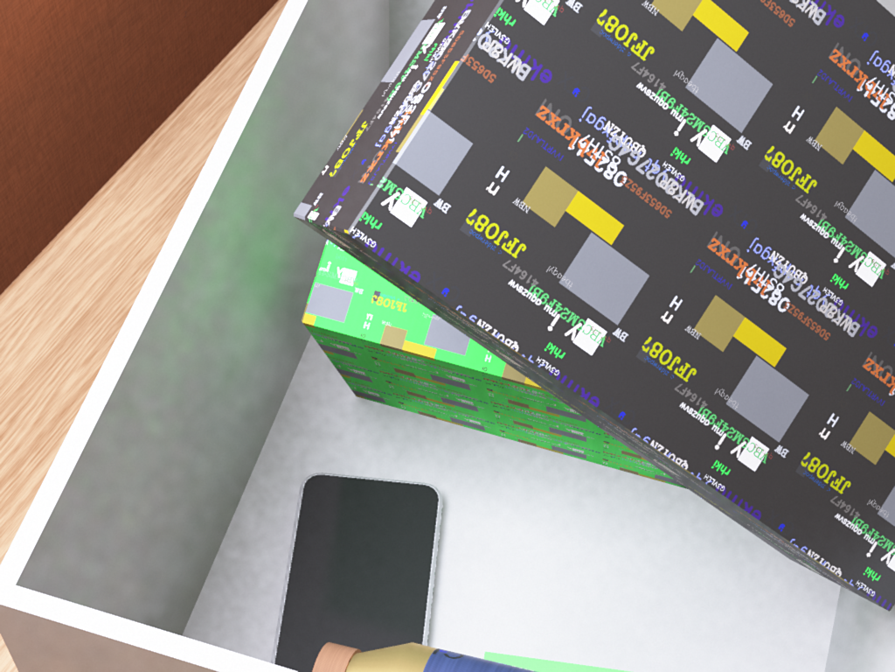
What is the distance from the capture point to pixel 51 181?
3.297 feet

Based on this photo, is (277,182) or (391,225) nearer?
(391,225)

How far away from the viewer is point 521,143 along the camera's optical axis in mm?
492

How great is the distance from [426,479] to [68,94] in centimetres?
34.6

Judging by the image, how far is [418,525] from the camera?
0.784 meters

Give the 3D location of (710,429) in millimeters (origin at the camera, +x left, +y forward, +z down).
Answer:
(-84, 528, 30)

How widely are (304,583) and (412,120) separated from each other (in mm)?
335

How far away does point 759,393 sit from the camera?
1.745ft

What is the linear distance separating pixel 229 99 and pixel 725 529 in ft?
1.231

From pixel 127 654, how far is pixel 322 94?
11.99 inches

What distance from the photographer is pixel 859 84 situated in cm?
52.7

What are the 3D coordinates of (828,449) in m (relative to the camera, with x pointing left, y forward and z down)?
(-0.125, 0.544, 0.037)

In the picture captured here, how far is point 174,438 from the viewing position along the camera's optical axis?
0.664 m

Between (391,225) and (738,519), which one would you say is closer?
(391,225)

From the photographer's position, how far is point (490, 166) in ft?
1.606

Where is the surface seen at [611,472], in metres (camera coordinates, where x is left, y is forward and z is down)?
(-0.080, 0.812, 0.067)

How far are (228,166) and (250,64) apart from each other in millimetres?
336

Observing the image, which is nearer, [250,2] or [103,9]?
[103,9]

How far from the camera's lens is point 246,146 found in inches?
25.80

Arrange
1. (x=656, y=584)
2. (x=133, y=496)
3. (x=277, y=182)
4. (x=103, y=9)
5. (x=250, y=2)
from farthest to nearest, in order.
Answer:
(x=250, y=2)
(x=103, y=9)
(x=656, y=584)
(x=277, y=182)
(x=133, y=496)

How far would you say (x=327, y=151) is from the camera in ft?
2.572

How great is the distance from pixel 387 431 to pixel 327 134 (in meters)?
0.152

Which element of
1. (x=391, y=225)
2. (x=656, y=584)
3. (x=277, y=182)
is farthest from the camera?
(x=656, y=584)
